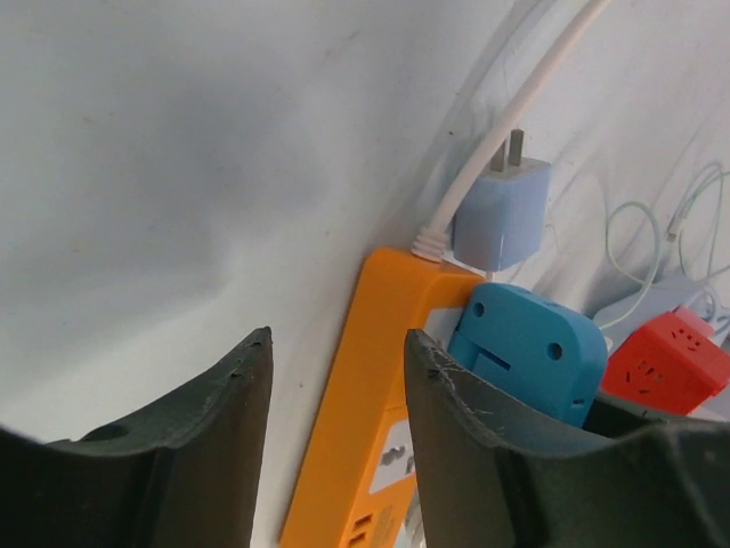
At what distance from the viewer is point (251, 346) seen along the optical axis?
122mm

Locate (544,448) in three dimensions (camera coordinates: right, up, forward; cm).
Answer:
(2.2, -2.2, 6.2)

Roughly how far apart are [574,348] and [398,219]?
0.083 m

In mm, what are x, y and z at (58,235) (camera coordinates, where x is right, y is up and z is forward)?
(-78, 10, 121)

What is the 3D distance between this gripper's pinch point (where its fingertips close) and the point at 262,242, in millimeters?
42

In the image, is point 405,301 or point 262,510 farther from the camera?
point 262,510

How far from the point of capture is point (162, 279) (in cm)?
14.4

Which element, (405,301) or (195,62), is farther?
(405,301)

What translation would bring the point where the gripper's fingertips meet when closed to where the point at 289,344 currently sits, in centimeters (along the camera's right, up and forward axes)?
(-2.1, -0.8, 3.9)

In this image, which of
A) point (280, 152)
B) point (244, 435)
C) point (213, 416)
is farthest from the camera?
point (280, 152)

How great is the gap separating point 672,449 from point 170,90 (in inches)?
5.21

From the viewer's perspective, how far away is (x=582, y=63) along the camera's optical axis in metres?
0.257

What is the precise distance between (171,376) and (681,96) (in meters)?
0.392

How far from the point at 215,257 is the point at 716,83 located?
17.22 inches

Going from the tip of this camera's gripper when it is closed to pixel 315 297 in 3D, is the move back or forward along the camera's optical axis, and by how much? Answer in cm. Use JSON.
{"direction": "forward", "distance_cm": 4.0}

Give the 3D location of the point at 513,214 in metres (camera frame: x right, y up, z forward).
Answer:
(0.063, 0.026, 0.213)

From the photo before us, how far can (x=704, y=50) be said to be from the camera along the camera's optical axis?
1.185 ft

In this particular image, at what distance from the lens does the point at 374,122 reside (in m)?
0.178

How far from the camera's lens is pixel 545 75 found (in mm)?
205

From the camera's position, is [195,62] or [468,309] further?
[468,309]

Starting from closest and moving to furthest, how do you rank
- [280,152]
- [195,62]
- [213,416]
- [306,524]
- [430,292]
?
1. [213,416]
2. [195,62]
3. [280,152]
4. [430,292]
5. [306,524]

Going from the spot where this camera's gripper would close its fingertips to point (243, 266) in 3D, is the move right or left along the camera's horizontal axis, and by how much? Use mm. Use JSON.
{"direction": "left", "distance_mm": 32}

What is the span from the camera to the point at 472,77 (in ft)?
0.671

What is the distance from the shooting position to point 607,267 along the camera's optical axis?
0.388 metres

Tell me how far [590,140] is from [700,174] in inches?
9.53

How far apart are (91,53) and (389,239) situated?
4.93 inches

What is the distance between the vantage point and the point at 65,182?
0.387 ft
